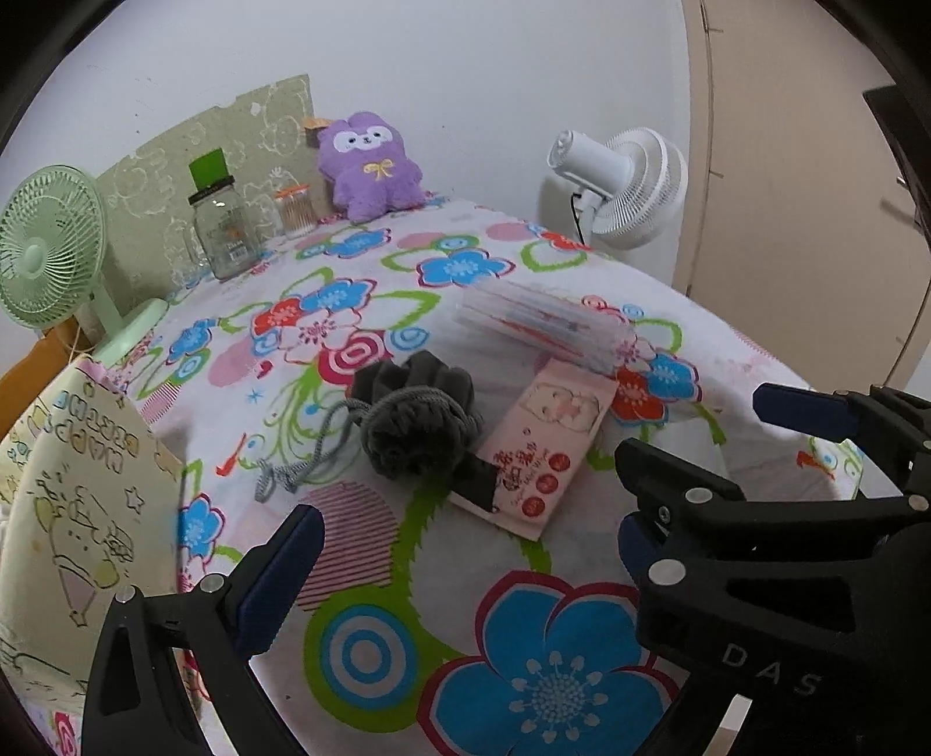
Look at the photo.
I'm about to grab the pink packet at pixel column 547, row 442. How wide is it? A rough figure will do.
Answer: around 0.04m
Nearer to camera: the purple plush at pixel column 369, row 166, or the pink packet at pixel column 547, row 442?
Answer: the pink packet
